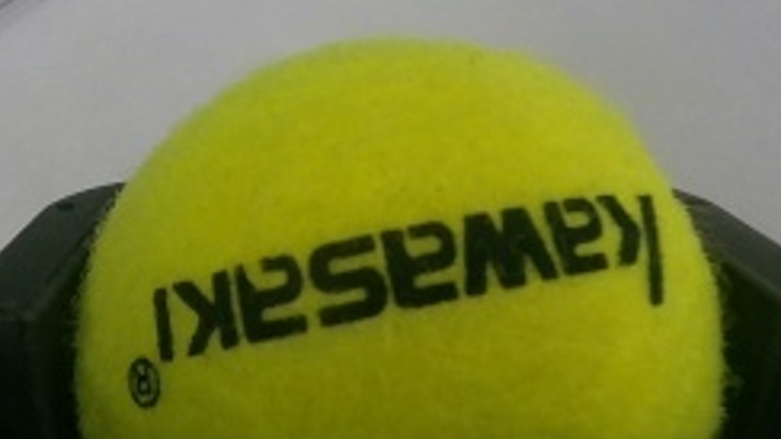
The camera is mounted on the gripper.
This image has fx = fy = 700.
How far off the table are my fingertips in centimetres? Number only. 5.2
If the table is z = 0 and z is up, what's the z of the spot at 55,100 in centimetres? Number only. 0.0
